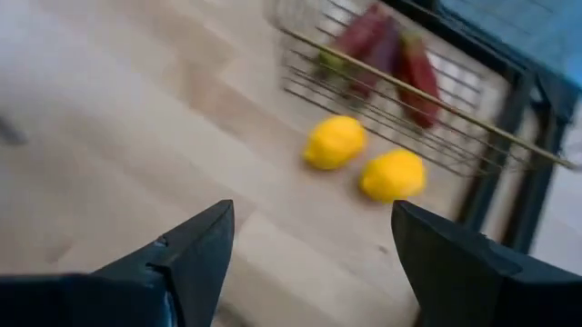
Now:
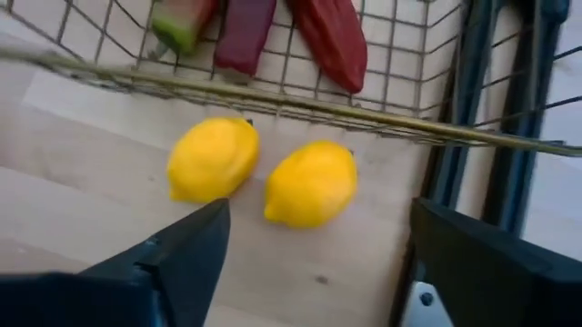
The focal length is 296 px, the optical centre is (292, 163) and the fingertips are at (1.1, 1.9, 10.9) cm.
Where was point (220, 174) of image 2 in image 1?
[343, 149]
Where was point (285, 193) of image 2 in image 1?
[381, 171]
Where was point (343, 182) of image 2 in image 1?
[419, 176]
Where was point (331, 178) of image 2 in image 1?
[412, 171]
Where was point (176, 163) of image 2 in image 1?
[320, 132]
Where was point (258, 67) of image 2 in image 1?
[369, 97]
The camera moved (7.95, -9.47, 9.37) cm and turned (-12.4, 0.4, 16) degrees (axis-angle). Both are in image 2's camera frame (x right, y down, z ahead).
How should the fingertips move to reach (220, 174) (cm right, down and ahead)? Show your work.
Same point in image 1: (343, 149)
Lens distortion: small
Without the rotation = (343, 149) rotated by (12.4, -0.4, -16) degrees = (328, 70)
Parallax in x = 328 − 220 = 108 px
Pixels from centre = 328 − 292 = 36 px
Depth = (focal length × move right − pixels from centre × move ahead) ÷ parallax = (296 × 7.95 − 36 × 9.37) ÷ 108 = (2353.2 − 337.32) ÷ 108 = 2015.88 ÷ 108 = 18.7 cm
Right of the camera = (x − centre x) × depth ÷ focal length = (220 − 292) × 18.7 ÷ 296 = -4.5 cm
Down from the camera = (y − centre y) × depth ÷ focal length = (174 − 163) × 18.7 ÷ 296 = 0.7 cm
From the fingertips = (right, down, depth) − fingertips = (-4.5, 0.7, 18.7) − (1.1, 1.9, 10.9) = (-5.6, -1.2, 7.8) cm
Between the fingers? no
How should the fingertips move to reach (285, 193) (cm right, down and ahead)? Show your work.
Same point in image 1: (381, 171)
Lens distortion: small
Without the rotation = (381, 171) rotated by (12.4, -0.4, -16) degrees = (371, 82)
Parallax in y = 82 − 193 = -111 px
Pixels from centre = 82 − 163 = -81 px
Depth = (focal length × move down − pixels from centre × move ahead) ÷ parallax = (296 × (-9.47) − (-81) × 9.37) ÷ (-111) = (-2803.12 − (-758.97)) ÷ (-111) = -2044.15 ÷ (-111) = 18.4 cm
Right of the camera = (x − centre x) × depth ÷ focal length = (285 − 292) × 18.4 ÷ 296 = -0.4 cm
Down from the camera = (y − centre y) × depth ÷ focal length = (193 − 163) × 18.4 ÷ 296 = 1.9 cm
From the fingertips = (right, down, depth) − fingertips = (-0.4, 1.9, 18.4) − (1.1, 1.9, 10.9) = (-1.5, 0.0, 7.5) cm
Between the fingers? no
